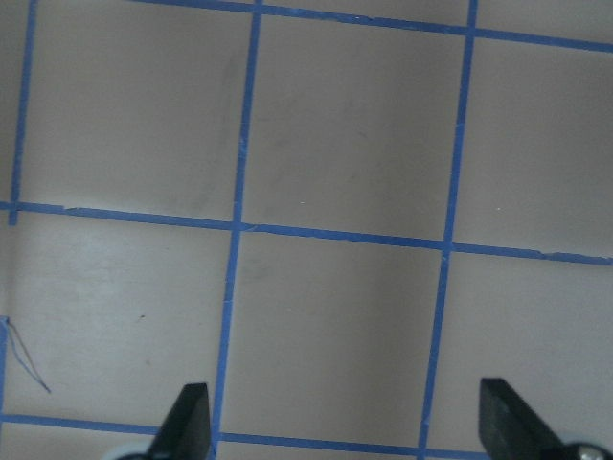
* **the spot at pixel (457, 392) distance from viewpoint:** 51 centimetres
* **the spot at pixel (216, 148) distance from viewpoint:** 49 centimetres
* **the spot at pixel (254, 268) distance from viewpoint:** 50 centimetres
* **the spot at pixel (580, 59) distance from viewpoint:** 50 centimetres
* **the spot at pixel (4, 414) distance from viewpoint:** 50 centimetres
* **the spot at pixel (500, 139) distance from viewpoint:** 50 centimetres
* **the spot at pixel (69, 432) range from camera:** 50 centimetres
